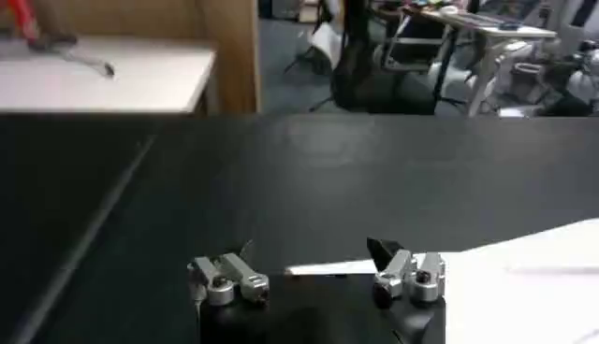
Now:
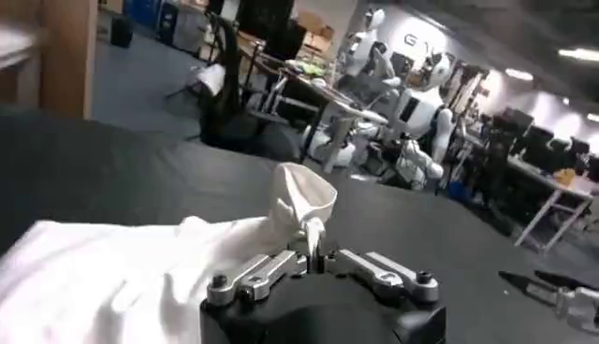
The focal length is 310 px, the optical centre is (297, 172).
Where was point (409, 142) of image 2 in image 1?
[595, 52]
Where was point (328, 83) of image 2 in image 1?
[461, 8]
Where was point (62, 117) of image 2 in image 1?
[279, 117]
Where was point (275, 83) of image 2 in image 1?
[397, 26]
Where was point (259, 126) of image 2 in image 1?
[396, 78]
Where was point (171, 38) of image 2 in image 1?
[270, 10]
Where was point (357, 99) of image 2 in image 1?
[506, 17]
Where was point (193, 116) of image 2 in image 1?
[314, 83]
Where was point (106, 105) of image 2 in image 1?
hidden
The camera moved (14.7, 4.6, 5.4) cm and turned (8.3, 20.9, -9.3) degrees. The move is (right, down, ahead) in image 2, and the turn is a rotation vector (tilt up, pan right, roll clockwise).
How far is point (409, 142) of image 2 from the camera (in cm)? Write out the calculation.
Match in image 1: (595, 52)
Lens distortion: small
With the camera's turn undone = (595, 52) rotated by (-8.3, -20.9, 9.3) degrees = (431, 151)
Disparity in x = 431 − 409 = 22 px
Pixels from centre = 431 − 297 = 134 px
Depth = (focal length × move right − pixels from centre × move ahead) / disparity = (310 × 14.7 − 134 × 5.4) / 22 = (4557 − 723.6) / 22 = 3833.4 / 22 = 174.2 cm
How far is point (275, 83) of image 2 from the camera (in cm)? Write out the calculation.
Match in image 1: (397, 26)
Lens distortion: small
With the camera's turn undone = (397, 26) rotated by (-8.3, -20.9, 9.3) degrees = (295, 91)
Disparity in x = 295 − 275 = 20 px
Pixels from centre = 295 − 297 = -2 px
Depth = (focal length × move right − pixels from centre × move ahead) / disparity = (310 × 14.7 − (-2) × 5.4) / 20 = (4557 − (-10.8)) / 20 = 4567.8 / 20 = 228.4 cm
